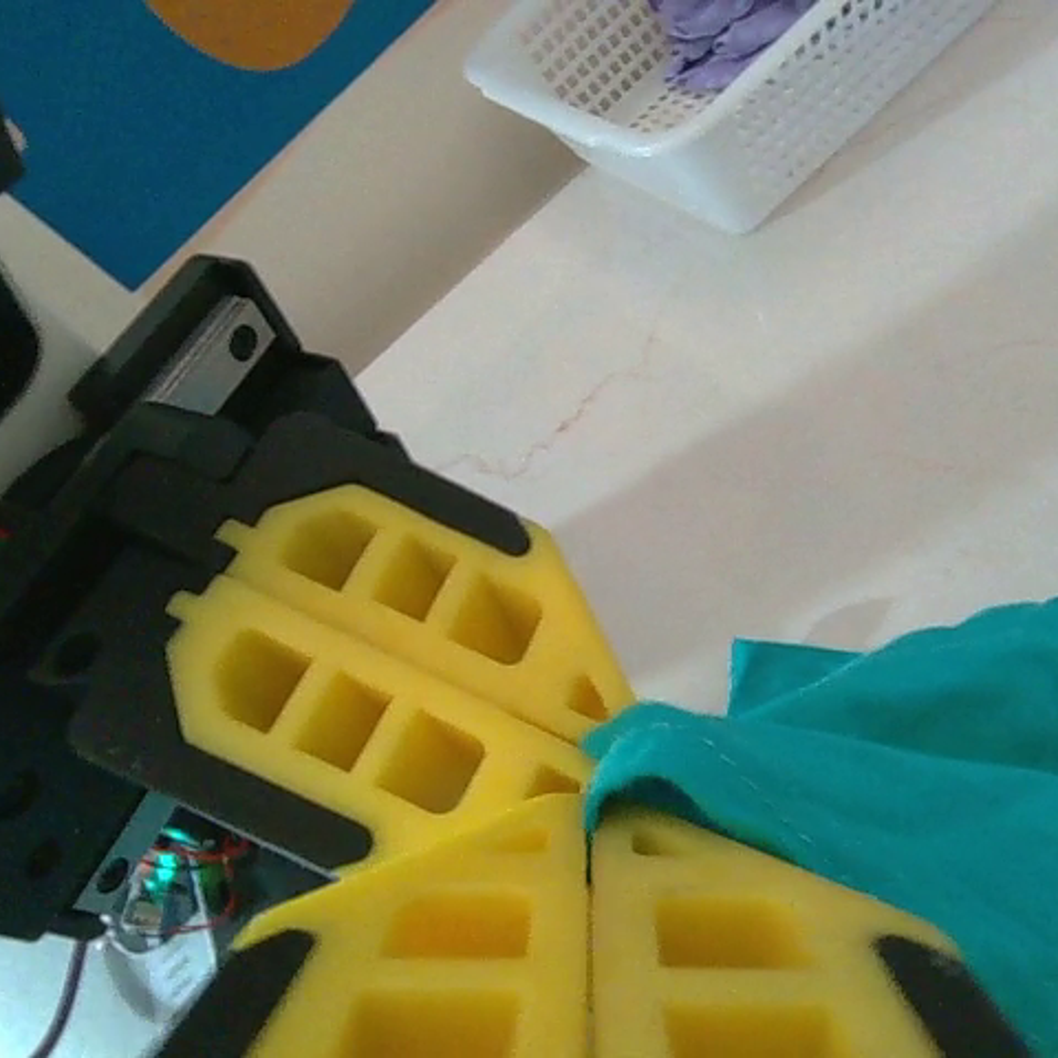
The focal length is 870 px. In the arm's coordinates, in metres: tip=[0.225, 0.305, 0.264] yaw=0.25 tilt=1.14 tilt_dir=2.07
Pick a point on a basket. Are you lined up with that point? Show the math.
Basket: pixel (763, 133)
Spot straight below the gripper: (957, 1031)
Offset right in the picture ~ 0.004 m
Offset up in the picture ~ 0.397 m
Picture right, in the arm's axes = (cos(yaw), sin(yaw)) = (cos(0.25), sin(0.25)) = (0.969, 0.247)
Picture up, in the arm's axes = (-sin(yaw), cos(yaw)) = (-0.247, 0.969)
Move = offset right * picture right + offset up * picture up = 0.004 * (0.969, 0.247) + 0.397 * (-0.247, 0.969) = (-0.094, 0.386) m
Target = tip + move = (0.225, 0.305) + (-0.094, 0.386) = (0.131, 0.691) m
Distance to move = sqrt((-0.094)**2 + 0.386**2) = 0.397 m
Lined up (within 0.02 m)? 0.397 >= 0.02, so no
